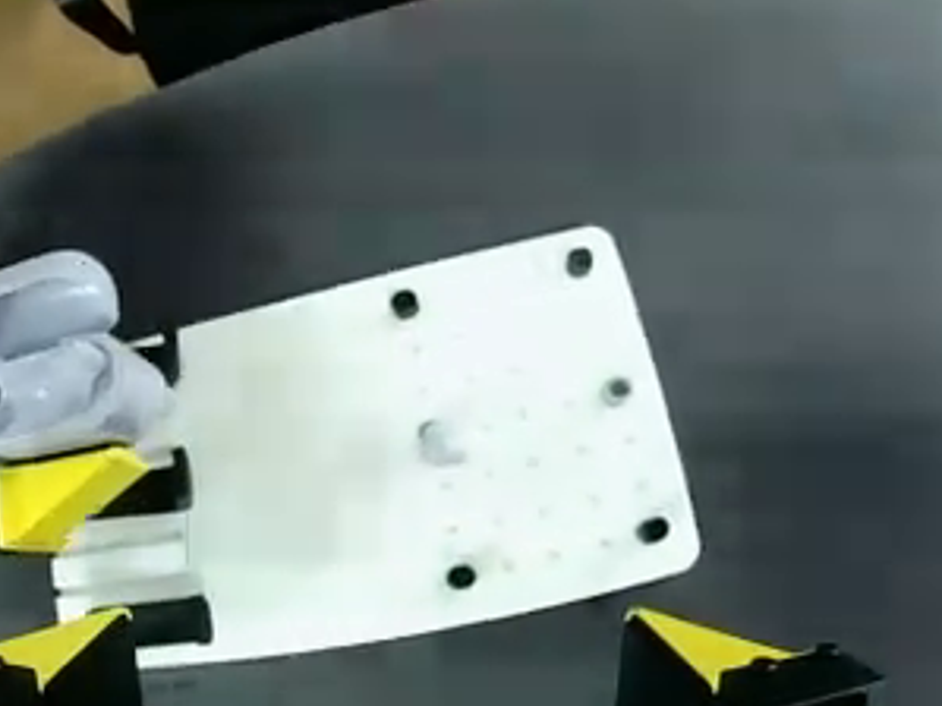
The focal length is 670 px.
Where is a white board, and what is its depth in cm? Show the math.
Location: (379, 452)
Edge pixels: (311, 297), (395, 637)
Size in the image = √((395 - 311)² + (637 - 297)²) = 350 px
Actual size ≈ 15.8 cm
Distance = focal length · actual size / size in the image = 670 · 15.8 / 350 = 30.2 cm
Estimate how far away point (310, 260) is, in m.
0.324
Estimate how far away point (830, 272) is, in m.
0.279
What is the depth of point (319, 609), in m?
0.272
